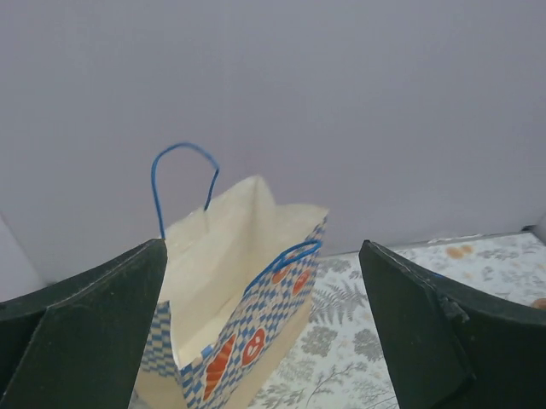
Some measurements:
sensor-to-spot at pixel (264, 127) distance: 21.6 inches
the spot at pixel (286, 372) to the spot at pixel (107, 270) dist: 21.0 inches
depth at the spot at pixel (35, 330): 2.6 inches
